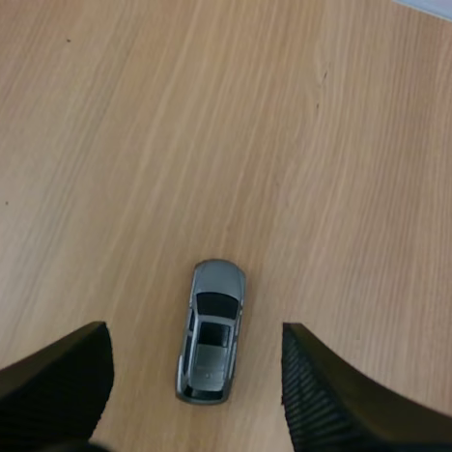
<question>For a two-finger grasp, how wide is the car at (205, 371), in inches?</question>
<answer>1.0 in.</answer>
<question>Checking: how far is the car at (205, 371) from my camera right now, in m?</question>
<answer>0.165 m.</answer>
